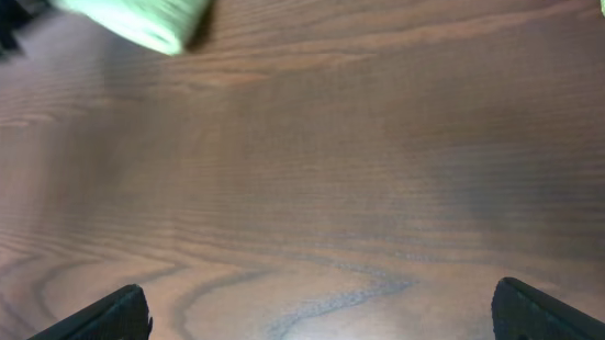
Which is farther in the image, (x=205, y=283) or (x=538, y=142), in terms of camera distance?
(x=205, y=283)

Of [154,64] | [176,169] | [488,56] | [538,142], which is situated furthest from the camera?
[154,64]

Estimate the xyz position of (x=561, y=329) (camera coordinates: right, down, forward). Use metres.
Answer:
(0.049, 0.030, 0.065)

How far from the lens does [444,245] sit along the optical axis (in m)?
0.23

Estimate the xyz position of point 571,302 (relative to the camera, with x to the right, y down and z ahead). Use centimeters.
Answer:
(14.8, 7.3, 18.8)

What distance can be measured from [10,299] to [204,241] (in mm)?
276

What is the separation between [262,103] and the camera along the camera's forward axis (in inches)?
13.17

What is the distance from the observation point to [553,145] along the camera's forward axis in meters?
0.22

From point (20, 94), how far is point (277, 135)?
0.49 meters

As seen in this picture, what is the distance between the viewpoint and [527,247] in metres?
0.21

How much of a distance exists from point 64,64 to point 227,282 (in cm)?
44.9

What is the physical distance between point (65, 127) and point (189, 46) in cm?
20.9

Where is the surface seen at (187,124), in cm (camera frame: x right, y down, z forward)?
(-11.8, -4.7, 37.1)

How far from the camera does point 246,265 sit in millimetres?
286

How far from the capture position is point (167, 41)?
38.7 cm

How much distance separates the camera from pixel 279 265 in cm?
27.3

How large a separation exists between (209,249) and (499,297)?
10.17 inches

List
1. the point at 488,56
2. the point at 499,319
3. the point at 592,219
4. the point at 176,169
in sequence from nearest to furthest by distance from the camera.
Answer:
the point at 499,319 → the point at 592,219 → the point at 488,56 → the point at 176,169

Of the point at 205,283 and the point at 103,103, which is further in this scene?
the point at 103,103

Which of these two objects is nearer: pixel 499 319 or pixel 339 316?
pixel 499 319

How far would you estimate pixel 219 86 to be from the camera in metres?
0.37

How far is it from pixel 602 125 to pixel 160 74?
0.41 meters

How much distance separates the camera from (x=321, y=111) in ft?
0.99
